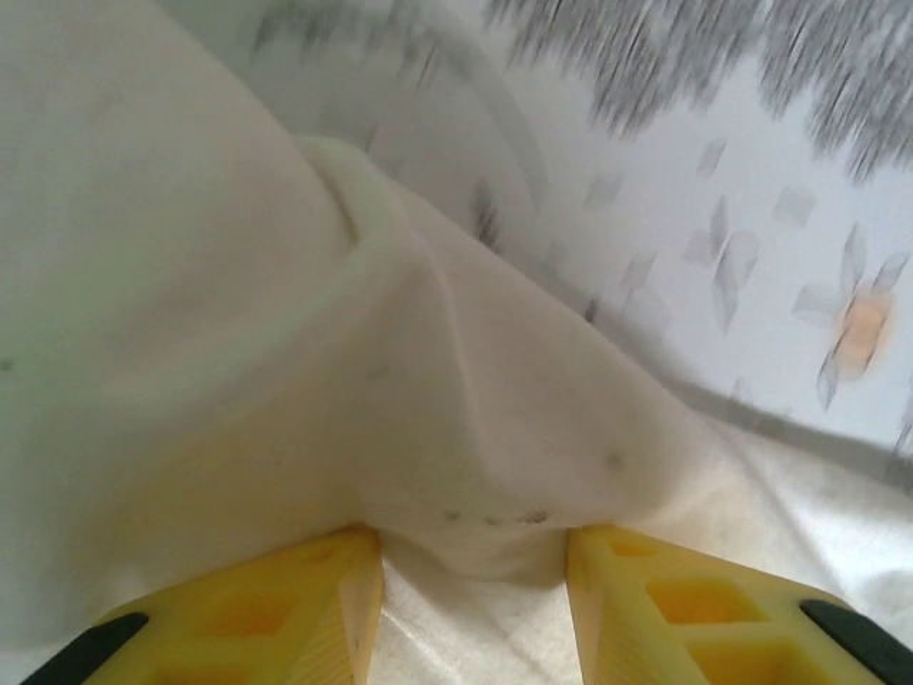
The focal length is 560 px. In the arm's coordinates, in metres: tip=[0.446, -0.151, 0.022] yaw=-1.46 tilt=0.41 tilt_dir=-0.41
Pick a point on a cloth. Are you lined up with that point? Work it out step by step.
Cloth: at (261, 353)
Spot straight below the gripper: (469, 541)
Gap right in the image ≈ -0.032 m
Gap up in the image ≈ 0.034 m
Image right, in the arm's axes = (cos(yaw), sin(yaw)) = (cos(-1.46), sin(-1.46)) = (0.111, -0.994)
Image up, in the arm's axes = (-sin(yaw), cos(yaw)) = (0.994, 0.111)
Move = gap right · image right + gap up · image up = -0.032 · (0.111, -0.994) + 0.034 · (0.994, 0.111) = (0.030, 0.036) m
Target = tip + move = (0.446, -0.151) + (0.030, 0.036) = (0.476, -0.115) m
Length of the move = √(0.030² + 0.036²) = 0.047 m
Lined up (within 0.02 m)? 0.047 ≥ 0.02, so no
